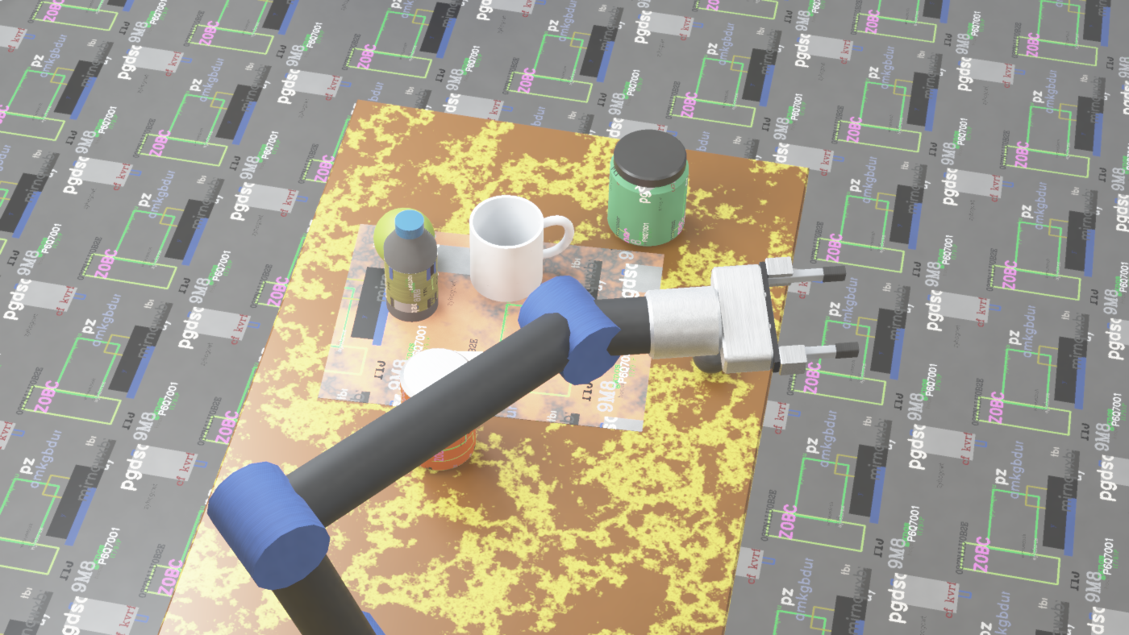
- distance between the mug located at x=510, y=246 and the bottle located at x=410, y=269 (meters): 0.11
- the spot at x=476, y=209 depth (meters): 2.56
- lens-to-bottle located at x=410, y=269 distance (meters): 2.50
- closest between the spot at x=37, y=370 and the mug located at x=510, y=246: mug located at x=510, y=246
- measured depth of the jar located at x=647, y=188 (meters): 2.58
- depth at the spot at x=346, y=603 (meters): 2.03
